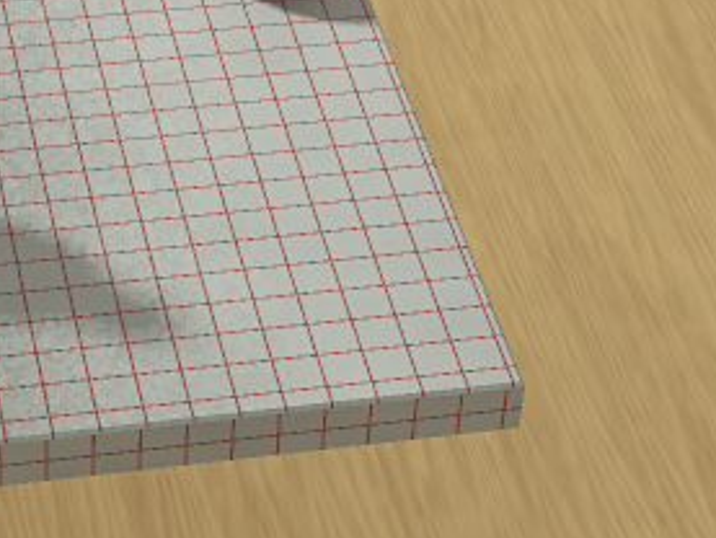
(1) Estimate depth: the point at [40, 280]. (Unit: meters)
Solution: Approximately 1.3 metres.
(2) Distance of the point at [701, 91] from the lens, in meters?
Solution: 3.0 metres from the camera.
(3) distance camera the point at [1, 94]
(Unit: meters)
Solution: I'd estimate 1.4 metres.
(4) How far is the point at [231, 71] from me, looking through this camera, in meters?
Solution: Roughly 1.4 metres from the viewpoint.
(5) Find the depth of the point at [515, 350]. (Unit: meters)
Solution: The depth is 2.6 metres.
